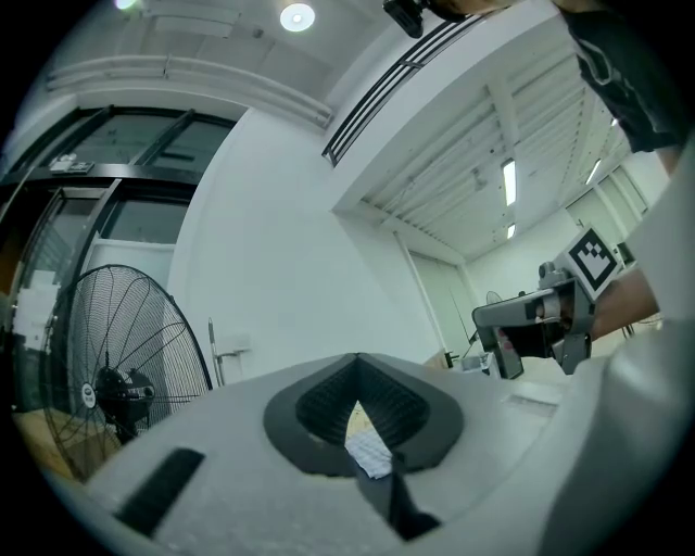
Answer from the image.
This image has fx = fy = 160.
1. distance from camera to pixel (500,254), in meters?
4.306m.
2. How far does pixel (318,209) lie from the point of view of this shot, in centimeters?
155.2cm.
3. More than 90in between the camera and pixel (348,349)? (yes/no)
No.
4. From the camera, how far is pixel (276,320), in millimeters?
861mm.
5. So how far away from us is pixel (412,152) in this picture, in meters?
1.477m.
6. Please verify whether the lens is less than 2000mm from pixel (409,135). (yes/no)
Yes.
